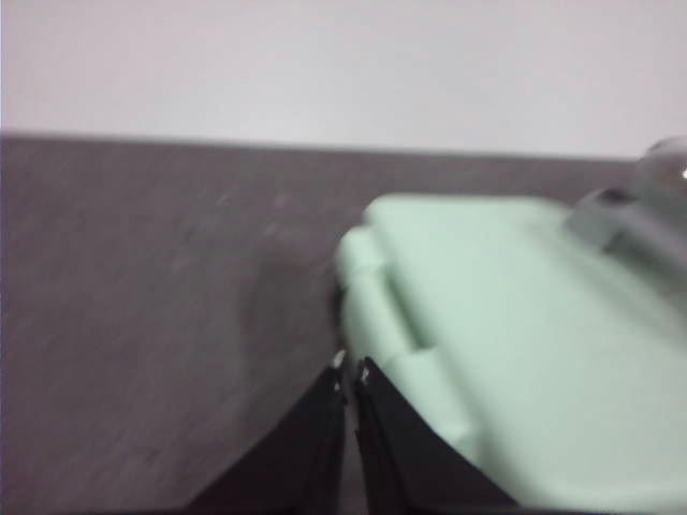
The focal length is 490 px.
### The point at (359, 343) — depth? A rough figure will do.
The camera is 29 cm from the point at (359, 343).

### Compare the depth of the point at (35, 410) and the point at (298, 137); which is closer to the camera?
The point at (35, 410) is closer.

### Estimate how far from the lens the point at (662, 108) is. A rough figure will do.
83 cm from the camera.

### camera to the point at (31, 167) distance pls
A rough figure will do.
Looks like 54 cm.

